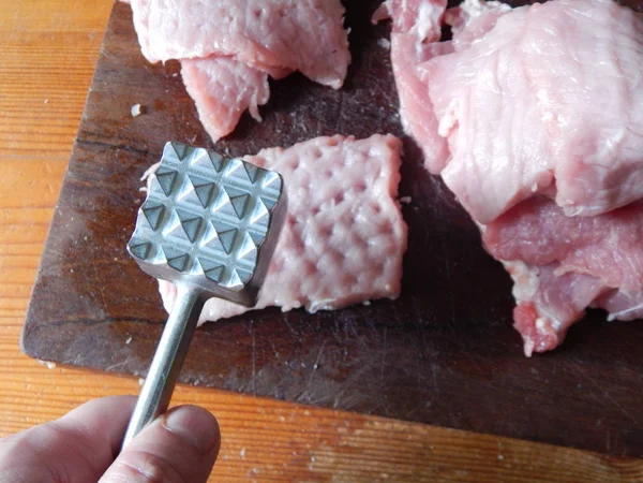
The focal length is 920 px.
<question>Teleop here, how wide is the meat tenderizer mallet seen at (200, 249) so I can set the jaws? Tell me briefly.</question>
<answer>Maybe 2.0 inches.</answer>
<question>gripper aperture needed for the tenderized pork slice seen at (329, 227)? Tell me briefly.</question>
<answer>The tenderized pork slice seen at (329, 227): about 3.5 inches.</answer>
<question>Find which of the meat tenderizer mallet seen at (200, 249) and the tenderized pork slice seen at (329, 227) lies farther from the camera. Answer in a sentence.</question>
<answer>The tenderized pork slice is further.</answer>
